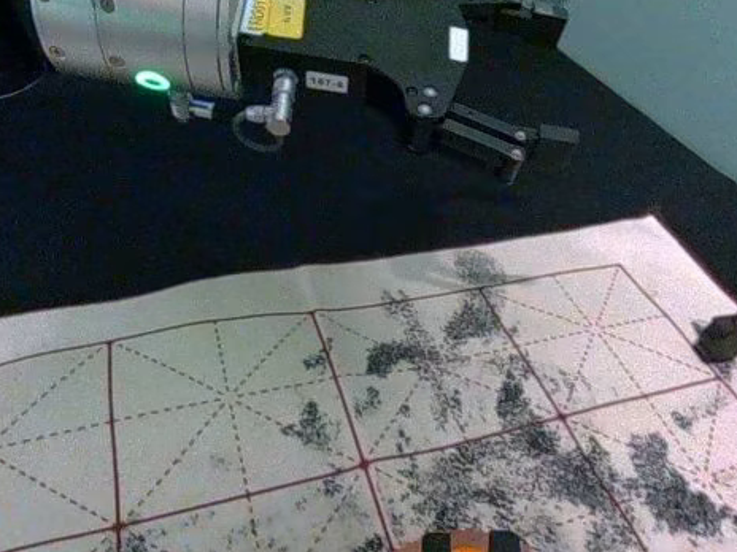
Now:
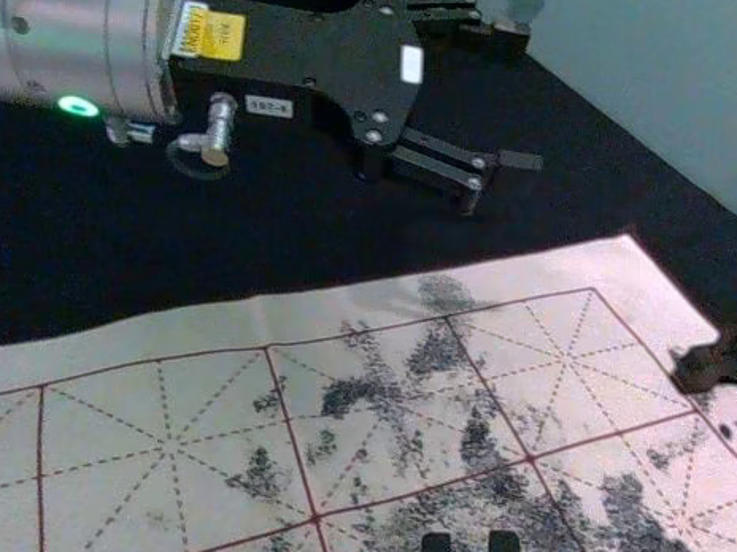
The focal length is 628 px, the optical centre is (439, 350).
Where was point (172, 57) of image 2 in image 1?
[240, 35]
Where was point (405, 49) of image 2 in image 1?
[452, 30]
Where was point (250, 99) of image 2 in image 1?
[309, 74]
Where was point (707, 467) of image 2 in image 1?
[729, 428]
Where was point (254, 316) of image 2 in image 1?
[302, 284]
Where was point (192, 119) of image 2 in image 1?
[257, 93]
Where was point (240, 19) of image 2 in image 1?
[301, 1]
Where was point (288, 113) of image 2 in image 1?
[343, 88]
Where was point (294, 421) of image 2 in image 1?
[342, 378]
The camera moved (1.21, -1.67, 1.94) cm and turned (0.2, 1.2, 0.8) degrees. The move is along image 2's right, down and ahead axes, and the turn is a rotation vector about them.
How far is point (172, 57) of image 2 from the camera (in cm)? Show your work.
Same point in image 1: (240, 35)
Lens distortion: small
Corrected for the turn = (240, 35) rotated by (-0.2, -1.2, -0.8) degrees = (221, 38)
Shift in x = 221 - 172 = 49 px
Pixels from centre = 221 - 439 = -218 px
Depth = (focal length * move right - pixels from centre * move ahead) / shift = (628 * 1.21 - (-218) * 1.94) / 49 = (759.88 - (-422.92)) / 49 = 1182.8 / 49 = 24.1 cm
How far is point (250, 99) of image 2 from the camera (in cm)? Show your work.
Same point in image 1: (309, 74)
Lens distortion: small
Corrected for the turn = (309, 74) rotated by (-0.2, -1.2, -0.8) degrees = (292, 77)
Shift in x = 292 - 250 = 42 px
Pixels from centre = 292 - 439 = -147 px
Depth = (focal length * move right - pixels from centre * move ahead) / shift = (628 * 1.21 - (-147) * 1.94) / 42 = (759.88 - (-285.18)) / 42 = 1045.06 / 42 = 24.9 cm
